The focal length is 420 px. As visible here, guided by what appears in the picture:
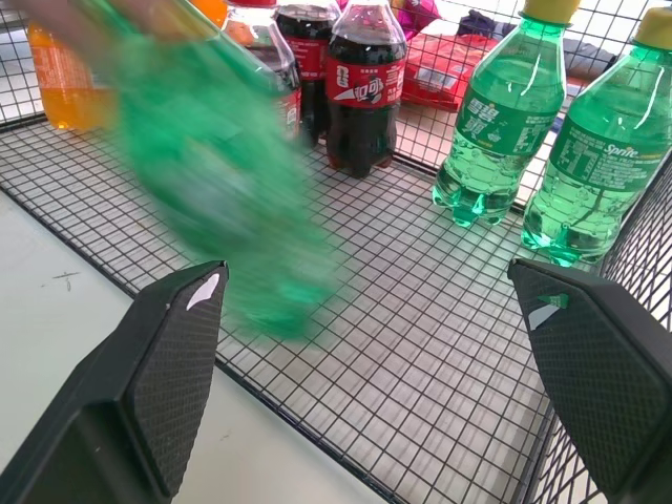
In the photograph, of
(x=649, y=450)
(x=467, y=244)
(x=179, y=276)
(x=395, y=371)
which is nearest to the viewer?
(x=649, y=450)

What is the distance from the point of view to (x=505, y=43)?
0.847 ft

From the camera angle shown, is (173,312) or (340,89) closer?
(173,312)

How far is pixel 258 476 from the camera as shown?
18.0 centimetres

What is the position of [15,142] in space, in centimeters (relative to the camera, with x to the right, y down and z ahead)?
(-28.9, -10.0, 37.3)

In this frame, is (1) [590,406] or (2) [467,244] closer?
(1) [590,406]

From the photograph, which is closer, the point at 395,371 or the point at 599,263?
the point at 395,371

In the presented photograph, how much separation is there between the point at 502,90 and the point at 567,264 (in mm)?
133

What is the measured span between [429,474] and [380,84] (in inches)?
10.18

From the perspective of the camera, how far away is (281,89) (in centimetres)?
25.7

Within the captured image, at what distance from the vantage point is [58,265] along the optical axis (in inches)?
10.30

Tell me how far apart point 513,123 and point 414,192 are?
0.392ft

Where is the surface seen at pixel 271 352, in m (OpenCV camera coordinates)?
(-0.033, 0.056, 0.230)

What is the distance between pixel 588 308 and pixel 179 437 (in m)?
0.074

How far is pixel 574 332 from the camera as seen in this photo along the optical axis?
0.247 ft

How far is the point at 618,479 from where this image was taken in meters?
0.065

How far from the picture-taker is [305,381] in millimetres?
218

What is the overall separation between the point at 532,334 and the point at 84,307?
0.240 meters

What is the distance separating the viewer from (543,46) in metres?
0.245

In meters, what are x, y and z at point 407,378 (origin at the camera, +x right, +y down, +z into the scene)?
(0.042, 0.070, 0.227)

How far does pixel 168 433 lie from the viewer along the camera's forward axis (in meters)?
0.066

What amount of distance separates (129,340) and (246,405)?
15.5 centimetres

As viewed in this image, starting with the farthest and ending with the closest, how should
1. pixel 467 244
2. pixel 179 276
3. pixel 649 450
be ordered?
pixel 467 244
pixel 179 276
pixel 649 450
